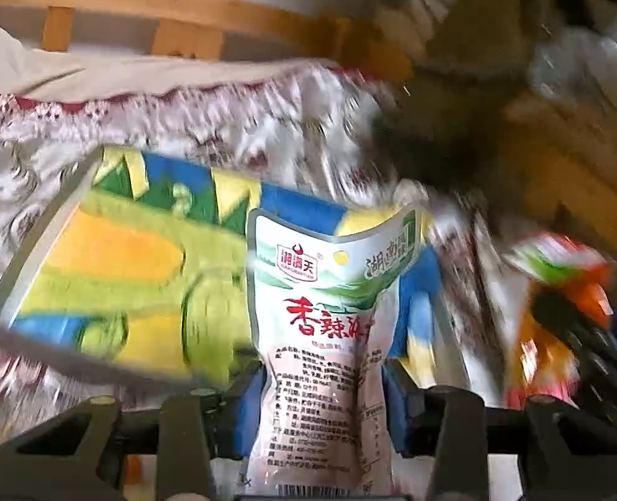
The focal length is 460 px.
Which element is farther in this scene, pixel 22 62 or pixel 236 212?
pixel 22 62

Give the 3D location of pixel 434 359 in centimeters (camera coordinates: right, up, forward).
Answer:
(11.0, -9.6, 38.5)

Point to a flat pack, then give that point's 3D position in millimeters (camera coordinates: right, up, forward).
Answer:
[324,367], at (5, -38, 144)

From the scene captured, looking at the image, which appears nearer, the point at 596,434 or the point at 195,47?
the point at 596,434

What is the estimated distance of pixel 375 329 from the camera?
0.511 ft

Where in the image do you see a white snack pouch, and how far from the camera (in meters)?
(326, 327), 0.156 meters

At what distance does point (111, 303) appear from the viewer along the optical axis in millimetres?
334

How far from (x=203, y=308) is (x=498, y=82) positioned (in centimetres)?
39.6

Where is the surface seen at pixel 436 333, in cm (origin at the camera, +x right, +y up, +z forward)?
(11.5, -7.5, 40.0)

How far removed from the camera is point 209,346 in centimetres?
33.7

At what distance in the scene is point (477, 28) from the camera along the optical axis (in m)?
0.451

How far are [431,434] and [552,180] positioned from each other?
50.2 cm

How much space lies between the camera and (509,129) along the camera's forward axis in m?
0.556

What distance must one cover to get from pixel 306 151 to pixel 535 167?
29.8cm

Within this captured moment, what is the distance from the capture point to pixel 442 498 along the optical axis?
6.0 centimetres

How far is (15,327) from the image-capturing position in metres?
0.256

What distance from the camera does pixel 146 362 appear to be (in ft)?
1.001

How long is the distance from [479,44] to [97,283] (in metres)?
0.455

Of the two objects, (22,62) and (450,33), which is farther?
(22,62)
